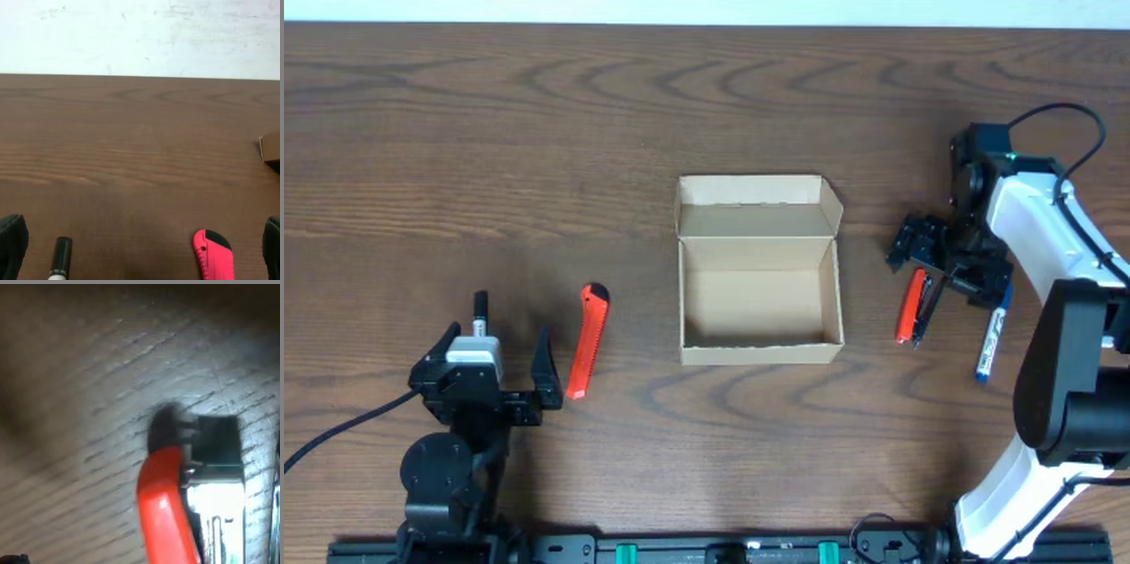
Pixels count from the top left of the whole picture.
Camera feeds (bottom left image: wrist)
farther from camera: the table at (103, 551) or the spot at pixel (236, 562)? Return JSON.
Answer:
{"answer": "table at (103, 551)"}
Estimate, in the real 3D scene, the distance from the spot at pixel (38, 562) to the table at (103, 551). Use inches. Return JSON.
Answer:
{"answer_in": 0.8}
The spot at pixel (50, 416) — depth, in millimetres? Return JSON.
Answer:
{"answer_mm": 116}
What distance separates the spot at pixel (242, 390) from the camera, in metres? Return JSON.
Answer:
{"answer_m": 0.103}
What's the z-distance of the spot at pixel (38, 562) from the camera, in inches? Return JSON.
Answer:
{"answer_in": 5.5}
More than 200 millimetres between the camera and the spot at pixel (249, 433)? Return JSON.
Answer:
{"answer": false}
